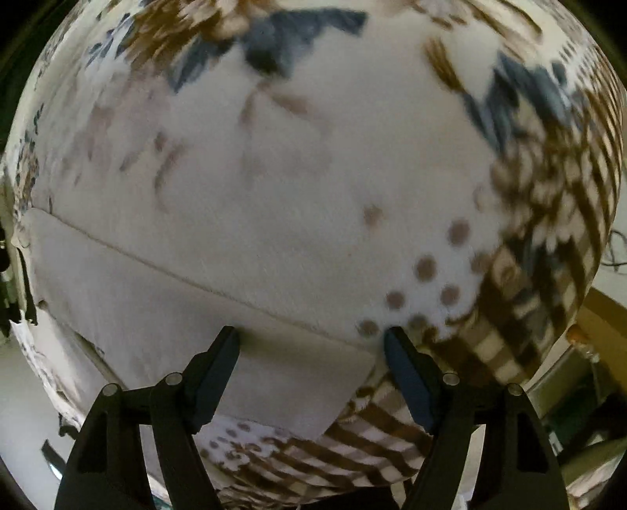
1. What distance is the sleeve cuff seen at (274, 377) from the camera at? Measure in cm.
12.1
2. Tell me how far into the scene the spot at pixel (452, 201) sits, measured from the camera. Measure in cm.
8.4
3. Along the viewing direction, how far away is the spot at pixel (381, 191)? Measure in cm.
8.9
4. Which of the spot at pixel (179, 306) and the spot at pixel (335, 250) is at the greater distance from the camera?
spot at pixel (179, 306)
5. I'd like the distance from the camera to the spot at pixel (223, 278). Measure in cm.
11.2
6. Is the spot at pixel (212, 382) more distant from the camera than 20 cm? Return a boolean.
false
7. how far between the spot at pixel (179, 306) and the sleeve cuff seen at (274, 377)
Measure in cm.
6.7
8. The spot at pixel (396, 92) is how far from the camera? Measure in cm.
7.6
